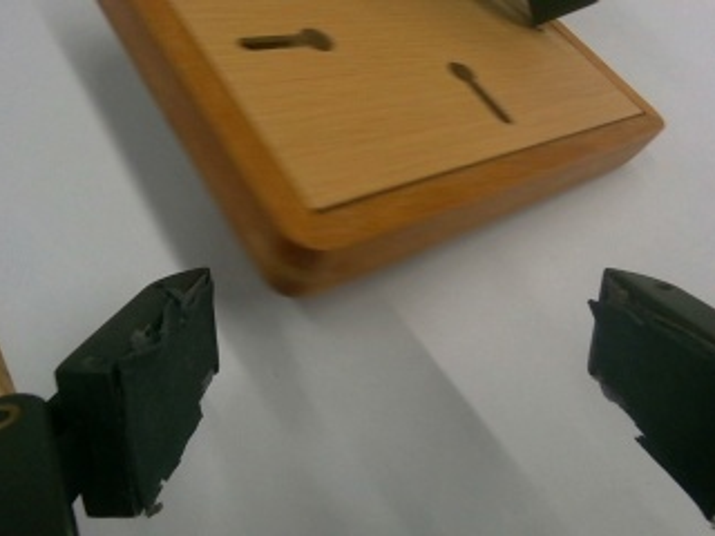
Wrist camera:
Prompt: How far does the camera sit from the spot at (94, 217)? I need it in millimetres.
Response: 126 mm.

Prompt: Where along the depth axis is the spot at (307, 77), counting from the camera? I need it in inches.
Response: 5.2 in.

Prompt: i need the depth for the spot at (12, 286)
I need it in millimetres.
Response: 112 mm.

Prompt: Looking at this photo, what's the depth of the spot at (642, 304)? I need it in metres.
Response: 0.079 m.

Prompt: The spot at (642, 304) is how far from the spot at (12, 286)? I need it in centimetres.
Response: 13.1 cm.

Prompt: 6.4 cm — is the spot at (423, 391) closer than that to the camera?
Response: Nope.

